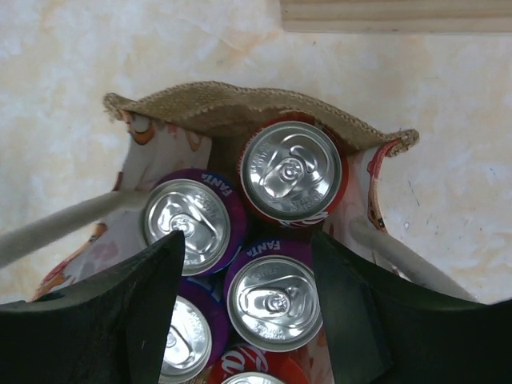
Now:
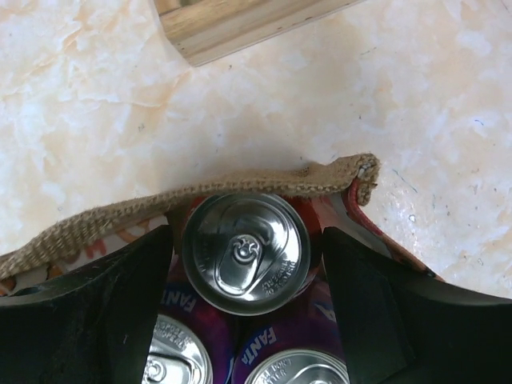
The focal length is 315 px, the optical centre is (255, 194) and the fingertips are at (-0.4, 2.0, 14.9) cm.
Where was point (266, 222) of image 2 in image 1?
[314, 158]
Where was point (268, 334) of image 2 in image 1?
[274, 243]
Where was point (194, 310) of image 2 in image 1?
[228, 197]
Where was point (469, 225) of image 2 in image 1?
[448, 248]
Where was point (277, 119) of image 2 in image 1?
[333, 100]
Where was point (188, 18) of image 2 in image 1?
out of view
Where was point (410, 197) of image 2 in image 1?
[412, 207]
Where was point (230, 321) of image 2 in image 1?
[249, 222]
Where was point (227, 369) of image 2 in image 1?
[235, 250]
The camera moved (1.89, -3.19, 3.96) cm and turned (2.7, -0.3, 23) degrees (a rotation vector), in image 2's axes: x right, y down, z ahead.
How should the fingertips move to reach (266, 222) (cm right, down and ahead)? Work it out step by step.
Same point in image 1: (314, 158)
Lens distortion: small
Without the rotation = (314, 158) rotated by (-2.7, 0.3, -23) degrees = (300, 152)
Parallax in y = 152 - 222 = -70 px
Pixels from centre = 152 - 194 = -42 px
Depth = (focal length * move down - pixels from centre * move ahead) / parallax = (315 * (-3.19) - (-42) * 3.96) / (-70) = (-1004.85 - (-166.32)) / (-70) = -838.53 / (-70) = 12.0 cm
Right of the camera = (x - centre x) * depth / focal length = (266 - 255) * 12.0 / 315 = 0.4 cm
Down from the camera = (y - centre y) * depth / focal length = (222 - 194) * 12.0 / 315 = 1.1 cm
From the fingertips = (right, down, depth) - fingertips = (0.4, 1.1, 12.0) - (-0.4, 2.0, 14.9) = (0.8, -0.9, -2.9) cm
Would the fingertips close on that exact spot? no
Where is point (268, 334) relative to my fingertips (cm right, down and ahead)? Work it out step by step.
Same point in image 1: (274, 243)
Lens distortion: small
Without the rotation = (274, 243) rotated by (-2.7, 0.3, -23) degrees = (297, 246)
Parallax in y = 246 - 334 = -88 px
Pixels from centre = 246 - 194 = 52 px
Depth = (focal length * move down - pixels from centre * move ahead) / parallax = (315 * (-3.19) - 52 * 3.96) / (-88) = (-1004.85 - 205.92) / (-88) = -1210.77 / (-88) = 13.8 cm
Right of the camera = (x - centre x) * depth / focal length = (268 - 255) * 13.8 / 315 = 0.6 cm
Down from the camera = (y - centre y) * depth / focal length = (334 - 194) * 13.8 / 315 = 6.1 cm
From the fingertips = (right, down, depth) - fingertips = (0.6, 6.1, 13.8) - (-0.4, 2.0, 14.9) = (1.0, 4.1, -1.1) cm
Would the fingertips close on that exact spot? no
